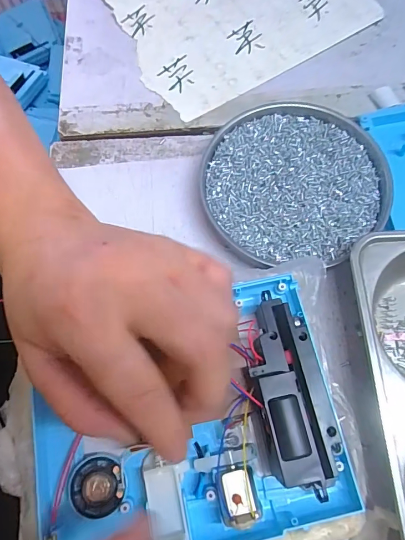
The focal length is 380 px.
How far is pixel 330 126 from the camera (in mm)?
298

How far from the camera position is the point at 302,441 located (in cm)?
17.9

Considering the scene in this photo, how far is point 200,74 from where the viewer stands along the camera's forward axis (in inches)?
13.09

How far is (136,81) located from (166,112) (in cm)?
4.4

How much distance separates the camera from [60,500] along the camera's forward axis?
197 millimetres

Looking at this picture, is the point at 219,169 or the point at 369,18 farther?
the point at 369,18

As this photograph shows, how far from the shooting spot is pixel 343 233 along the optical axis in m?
0.272

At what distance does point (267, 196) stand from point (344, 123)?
0.278 feet

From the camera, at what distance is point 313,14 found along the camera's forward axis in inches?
13.65

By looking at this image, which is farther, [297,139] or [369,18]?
[369,18]

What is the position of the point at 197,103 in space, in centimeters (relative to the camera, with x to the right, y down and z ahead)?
(-0.4, -14.2, 32.2)

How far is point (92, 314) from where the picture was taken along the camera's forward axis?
0.474 feet

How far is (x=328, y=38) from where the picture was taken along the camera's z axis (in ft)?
1.118

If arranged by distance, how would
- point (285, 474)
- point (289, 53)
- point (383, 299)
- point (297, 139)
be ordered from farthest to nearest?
point (289, 53) > point (297, 139) > point (383, 299) > point (285, 474)

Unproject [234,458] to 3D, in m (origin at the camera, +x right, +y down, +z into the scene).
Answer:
(0.017, 0.101, 0.202)

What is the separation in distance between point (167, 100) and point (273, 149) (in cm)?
10.4

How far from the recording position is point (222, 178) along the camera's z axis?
0.944 feet

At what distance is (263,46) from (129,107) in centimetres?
13.4

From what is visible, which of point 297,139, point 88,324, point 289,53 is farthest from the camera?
point 289,53

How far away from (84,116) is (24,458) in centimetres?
26.2

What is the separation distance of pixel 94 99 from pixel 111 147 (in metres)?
0.048

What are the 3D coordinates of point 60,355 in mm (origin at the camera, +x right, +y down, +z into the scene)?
(-64, 39, 172)

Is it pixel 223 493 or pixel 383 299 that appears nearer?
pixel 223 493
